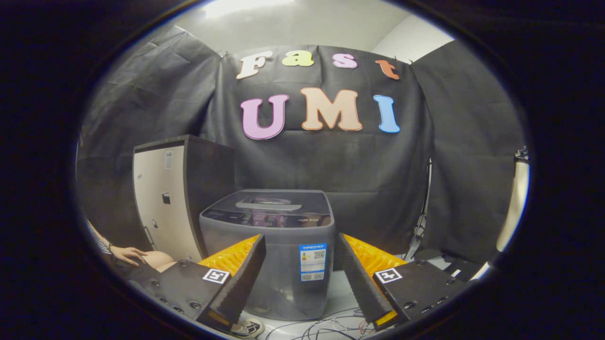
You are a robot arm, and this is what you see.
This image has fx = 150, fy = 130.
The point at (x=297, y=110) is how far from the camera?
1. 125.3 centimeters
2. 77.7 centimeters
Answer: 2. 77.7 centimeters
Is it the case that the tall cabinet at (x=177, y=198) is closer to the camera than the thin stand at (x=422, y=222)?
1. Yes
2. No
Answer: 1. Yes
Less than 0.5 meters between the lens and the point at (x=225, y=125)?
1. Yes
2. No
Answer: 2. No
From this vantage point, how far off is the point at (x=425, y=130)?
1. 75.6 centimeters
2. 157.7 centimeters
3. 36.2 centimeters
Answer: 1. 75.6 centimeters
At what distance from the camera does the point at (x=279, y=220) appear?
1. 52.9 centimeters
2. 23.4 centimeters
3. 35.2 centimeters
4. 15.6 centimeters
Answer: 3. 35.2 centimeters
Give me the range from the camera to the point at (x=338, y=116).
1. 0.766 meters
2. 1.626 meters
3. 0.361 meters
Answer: 1. 0.766 meters
